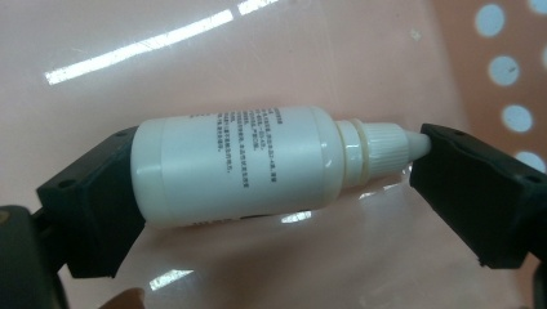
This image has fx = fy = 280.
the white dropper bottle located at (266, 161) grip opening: 1.1 inches.
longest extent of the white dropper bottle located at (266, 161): 3.1 inches.
